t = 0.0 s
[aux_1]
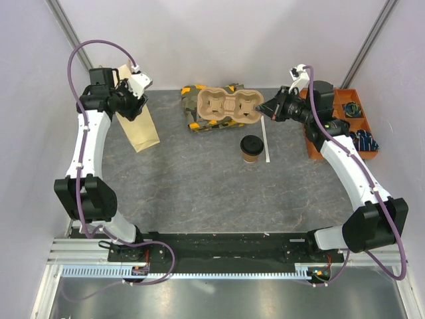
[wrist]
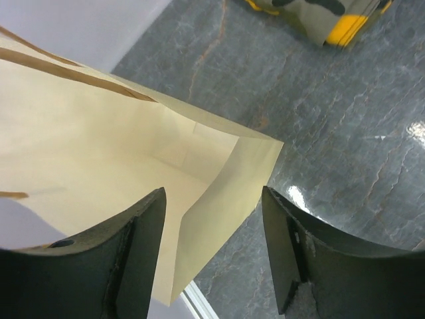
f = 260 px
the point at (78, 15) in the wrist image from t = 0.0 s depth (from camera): 37.9 cm
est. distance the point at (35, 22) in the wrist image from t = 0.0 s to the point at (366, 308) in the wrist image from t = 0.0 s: 46.4 cm
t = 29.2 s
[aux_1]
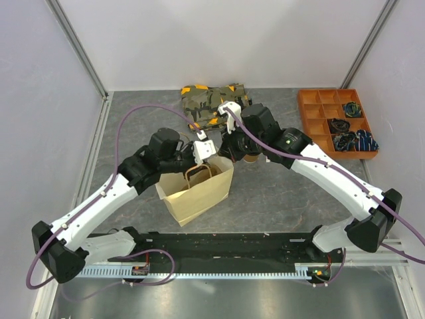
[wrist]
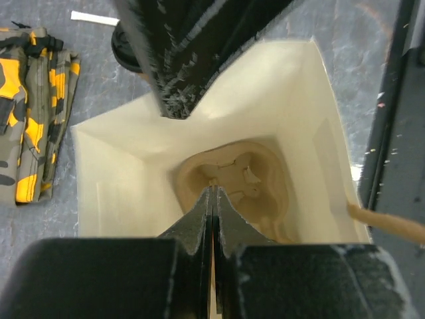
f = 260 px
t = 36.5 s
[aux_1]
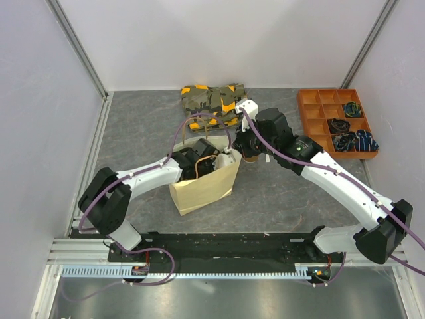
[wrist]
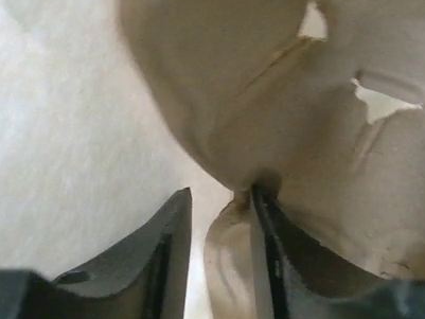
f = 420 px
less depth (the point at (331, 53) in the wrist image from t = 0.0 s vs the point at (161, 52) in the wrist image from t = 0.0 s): the point at (331, 53) in the wrist image from t = 0.0 s
